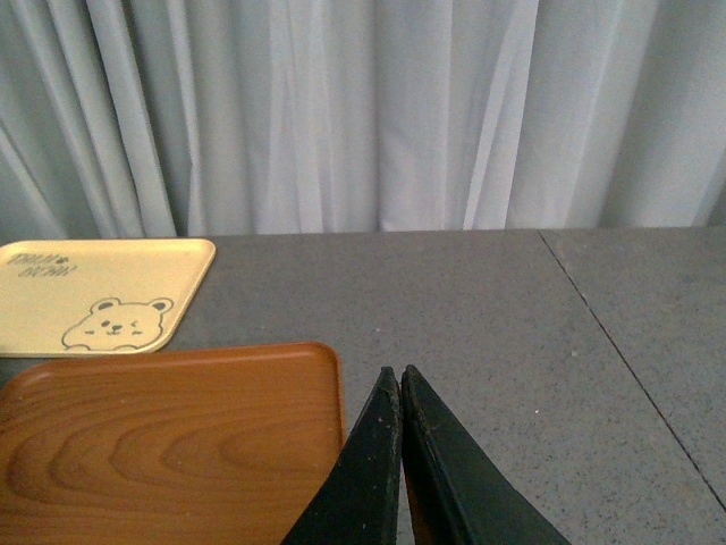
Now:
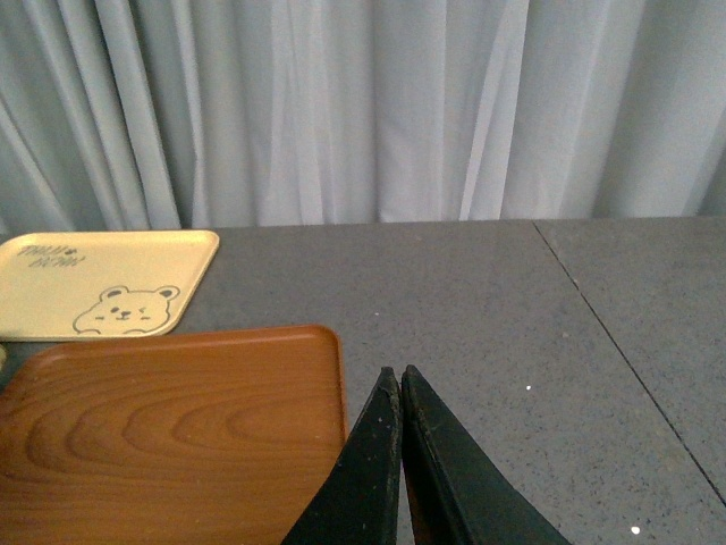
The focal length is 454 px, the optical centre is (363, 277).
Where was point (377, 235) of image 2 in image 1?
[378, 245]
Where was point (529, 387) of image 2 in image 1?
[537, 411]
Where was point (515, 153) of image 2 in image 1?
[521, 162]
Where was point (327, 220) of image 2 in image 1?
[327, 229]
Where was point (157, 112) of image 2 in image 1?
[151, 117]
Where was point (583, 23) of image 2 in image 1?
[594, 28]
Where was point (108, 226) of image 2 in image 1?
[101, 234]
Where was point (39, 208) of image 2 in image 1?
[30, 215]
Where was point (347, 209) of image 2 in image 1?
[348, 217]
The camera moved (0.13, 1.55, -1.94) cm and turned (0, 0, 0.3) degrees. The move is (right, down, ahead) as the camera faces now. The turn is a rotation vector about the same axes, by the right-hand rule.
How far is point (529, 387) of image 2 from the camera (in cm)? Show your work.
Match in image 1: (537, 411)
Lens distortion: small
Corrected for the turn = (537, 411) rotated by (0, 0, -0.3) degrees = (538, 410)
Disparity in y = 410 − 387 = 23 px
Pixels from centre = 410 − 277 = 133 px
Depth = (focal length × move down − pixels from centre × move ahead) ÷ disparity = (454 × 1.55 − 133 × (-1.94)) ÷ 23 = (703.7 − (-258.02)) ÷ 23 = 961.72 ÷ 23 = 41.8 cm
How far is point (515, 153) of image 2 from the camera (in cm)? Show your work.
Match in image 1: (521, 162)
Lens distortion: small
Corrected for the turn = (521, 162) rotated by (0, 0, -0.3) degrees = (520, 161)
Disparity in y = 161 − 153 = 8 px, too small to triangulate
Depth by eye ≈ 62.4 cm
